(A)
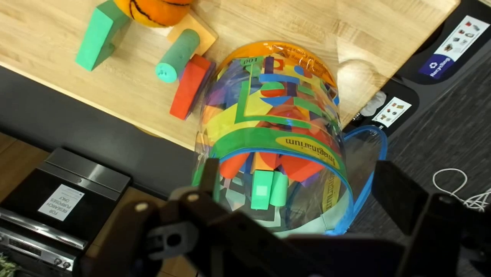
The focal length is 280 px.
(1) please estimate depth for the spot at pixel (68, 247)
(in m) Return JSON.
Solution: {"result_m": 2.11}
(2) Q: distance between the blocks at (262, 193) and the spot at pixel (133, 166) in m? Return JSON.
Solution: {"result_m": 2.37}
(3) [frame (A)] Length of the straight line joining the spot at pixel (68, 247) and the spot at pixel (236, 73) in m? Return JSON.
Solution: {"result_m": 2.28}
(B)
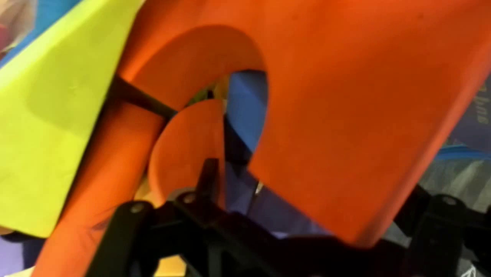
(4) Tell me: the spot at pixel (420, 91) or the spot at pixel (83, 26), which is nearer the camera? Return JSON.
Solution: {"result": "spot at pixel (420, 91)"}
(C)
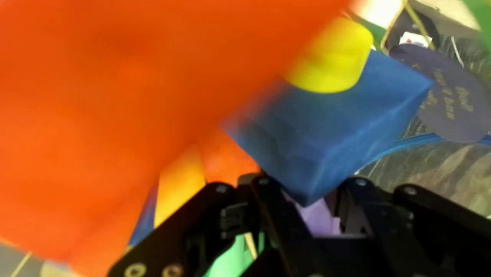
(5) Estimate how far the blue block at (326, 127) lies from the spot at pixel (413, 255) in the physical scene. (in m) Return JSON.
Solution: {"result_m": 0.06}
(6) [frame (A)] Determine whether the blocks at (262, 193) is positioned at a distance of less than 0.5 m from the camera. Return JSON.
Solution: {"result": false}
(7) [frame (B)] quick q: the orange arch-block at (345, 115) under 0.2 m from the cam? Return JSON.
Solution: {"result": true}
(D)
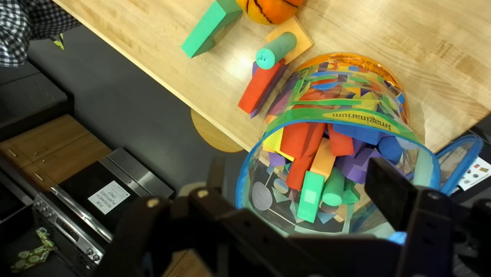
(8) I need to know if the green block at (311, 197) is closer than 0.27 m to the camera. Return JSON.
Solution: {"result": false}
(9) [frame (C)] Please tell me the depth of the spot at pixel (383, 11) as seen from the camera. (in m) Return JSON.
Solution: {"result_m": 0.31}
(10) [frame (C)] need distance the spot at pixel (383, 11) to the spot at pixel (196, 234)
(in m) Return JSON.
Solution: {"result_m": 0.32}
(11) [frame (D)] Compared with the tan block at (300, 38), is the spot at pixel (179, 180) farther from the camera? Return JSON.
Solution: {"result": true}
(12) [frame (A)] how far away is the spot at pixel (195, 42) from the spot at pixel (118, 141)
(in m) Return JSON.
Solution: {"result_m": 2.22}
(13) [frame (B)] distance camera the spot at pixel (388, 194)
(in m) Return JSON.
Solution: {"result_m": 0.09}
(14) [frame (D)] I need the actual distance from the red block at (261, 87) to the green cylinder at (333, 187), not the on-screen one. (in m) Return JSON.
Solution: {"result_m": 0.26}
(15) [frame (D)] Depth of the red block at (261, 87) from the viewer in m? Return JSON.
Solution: {"result_m": 0.61}
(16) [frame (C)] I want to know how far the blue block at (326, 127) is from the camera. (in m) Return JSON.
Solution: {"result_m": 0.12}
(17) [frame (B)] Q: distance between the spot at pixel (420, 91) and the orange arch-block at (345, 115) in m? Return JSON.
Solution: {"result_m": 0.02}
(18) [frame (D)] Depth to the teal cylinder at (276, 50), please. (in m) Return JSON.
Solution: {"result_m": 0.50}
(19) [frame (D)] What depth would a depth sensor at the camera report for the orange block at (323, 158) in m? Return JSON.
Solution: {"result_m": 0.55}
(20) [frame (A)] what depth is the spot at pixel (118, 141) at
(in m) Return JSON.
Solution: {"result_m": 2.49}
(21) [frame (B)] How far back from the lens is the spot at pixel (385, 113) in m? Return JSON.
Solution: {"result_m": 0.09}
